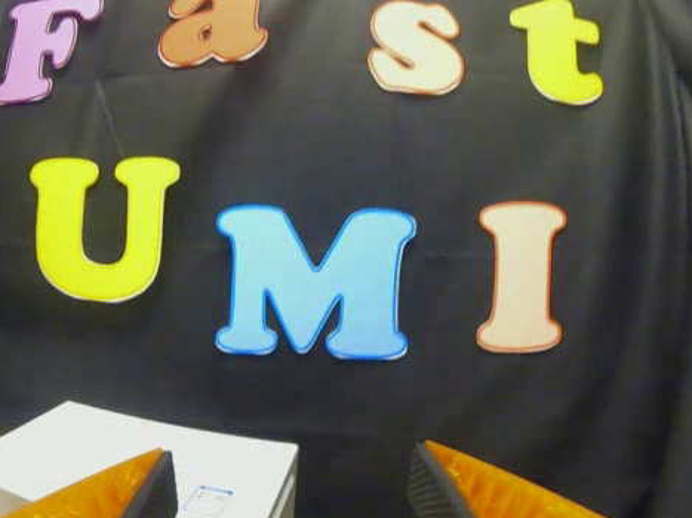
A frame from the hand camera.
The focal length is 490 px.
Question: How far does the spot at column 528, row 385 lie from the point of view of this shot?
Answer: Approximately 759 millimeters.

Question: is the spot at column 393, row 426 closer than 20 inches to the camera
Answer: No.

